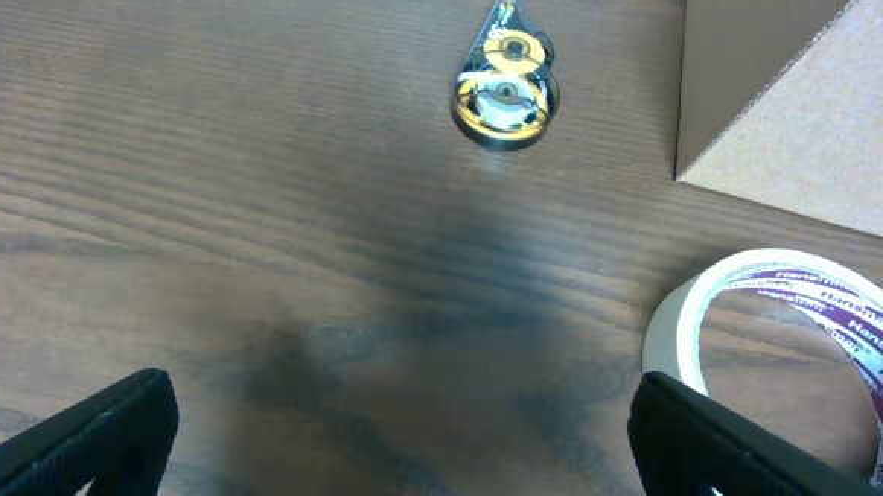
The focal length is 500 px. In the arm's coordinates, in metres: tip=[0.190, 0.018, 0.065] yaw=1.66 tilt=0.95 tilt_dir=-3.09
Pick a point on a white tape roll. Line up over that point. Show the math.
White tape roll: at (824, 289)
Going straight down, the gripper lands at: (386, 434)
Error right in the image ≈ 0.155 m
Error up in the image ≈ 0.047 m
Image right, in the arm's axes = (cos(yaw), sin(yaw)) = (cos(1.66), sin(1.66)) = (-0.089, 0.996)
Image up, in the arm's axes = (-sin(yaw), cos(yaw)) = (-0.996, -0.089)
Move = error right × image right + error up × image up = 0.155 × (-0.089, 0.996) + 0.047 × (-0.996, -0.089) = (-0.061, 0.150) m
Goal = tip + move = (0.190, 0.018) + (-0.061, 0.150) = (0.129, 0.168) m
Distance to move = √((-0.061)² + 0.150²) = 0.162 m
Already lined up (within 0.02 m)? 0.162 ≥ 0.02, so no
